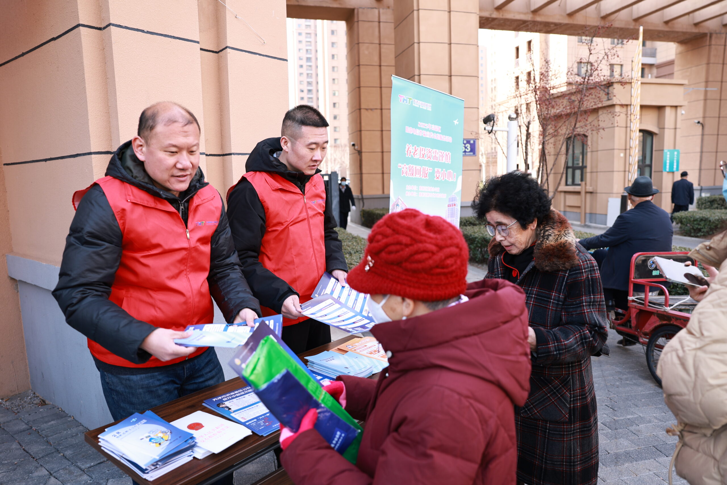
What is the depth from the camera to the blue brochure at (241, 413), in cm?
188.4
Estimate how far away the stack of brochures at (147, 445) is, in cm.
157.8
